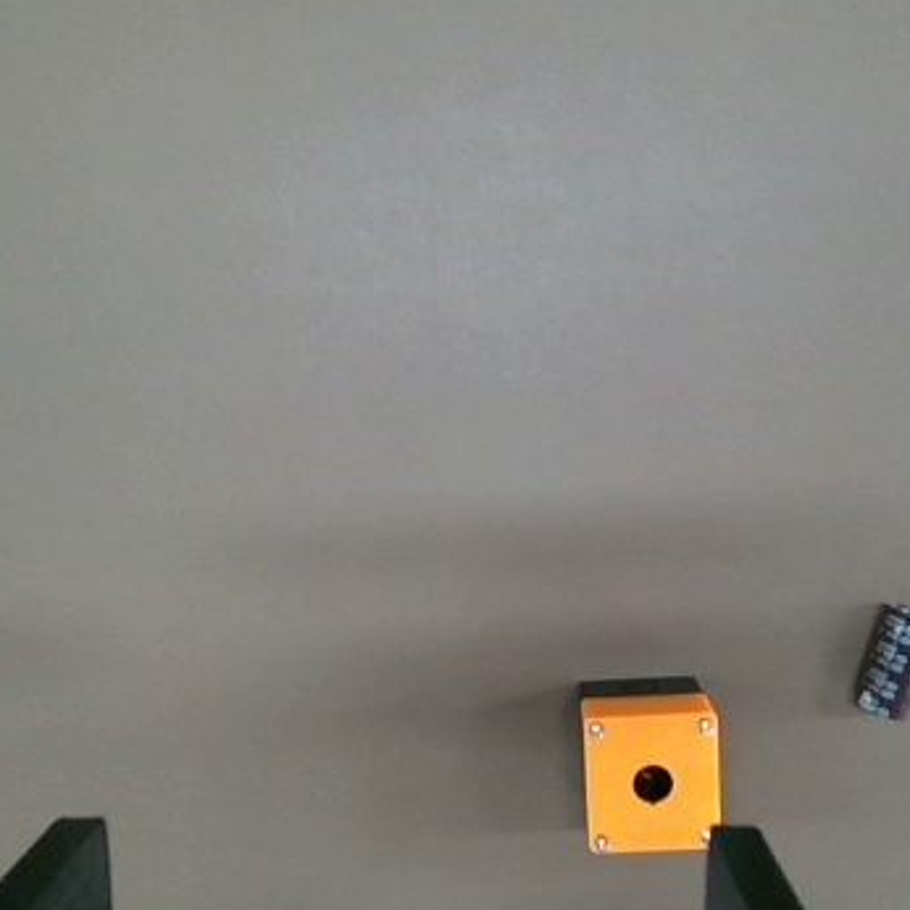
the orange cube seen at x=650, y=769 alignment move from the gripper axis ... 0.105 meters right, then 0.144 meters down
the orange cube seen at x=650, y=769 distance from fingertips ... 0.419 meters
